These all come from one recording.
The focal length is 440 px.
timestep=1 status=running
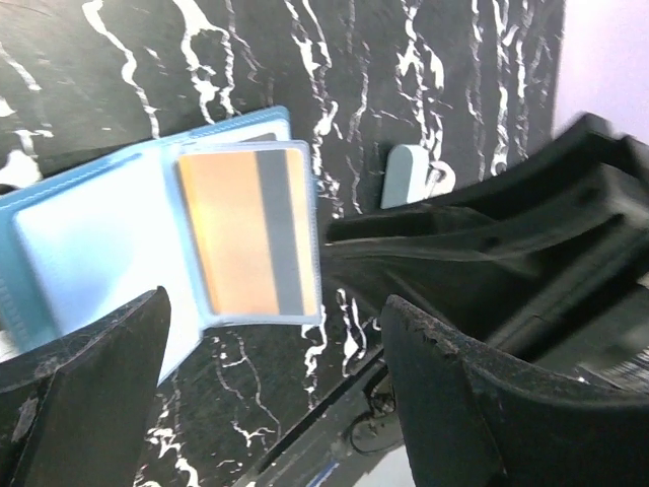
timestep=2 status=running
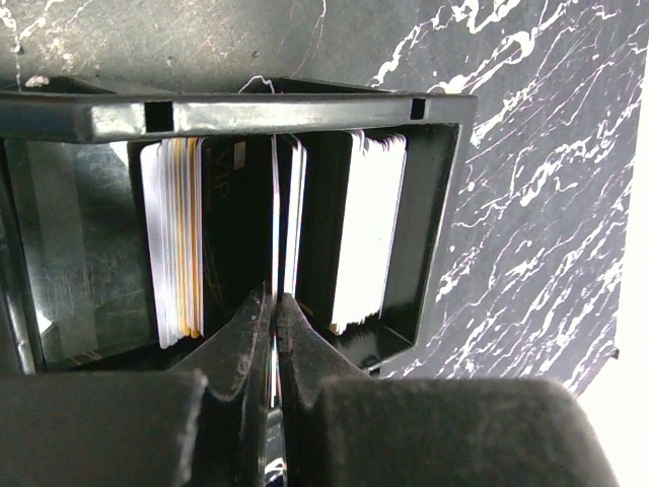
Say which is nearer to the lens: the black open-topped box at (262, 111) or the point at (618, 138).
The black open-topped box at (262, 111)

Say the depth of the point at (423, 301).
Roughly 20.2 cm

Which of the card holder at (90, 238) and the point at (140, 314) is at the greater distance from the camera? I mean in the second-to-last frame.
The card holder at (90, 238)

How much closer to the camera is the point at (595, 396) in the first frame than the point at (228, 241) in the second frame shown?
12.7 cm

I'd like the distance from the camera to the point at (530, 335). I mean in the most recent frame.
Roughly 52.5 cm

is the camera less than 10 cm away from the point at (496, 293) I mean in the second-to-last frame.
No

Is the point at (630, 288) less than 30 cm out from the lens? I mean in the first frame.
Yes

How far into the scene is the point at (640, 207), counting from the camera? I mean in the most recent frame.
Roughly 57.6 cm

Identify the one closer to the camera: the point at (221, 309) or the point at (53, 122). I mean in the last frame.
The point at (53, 122)

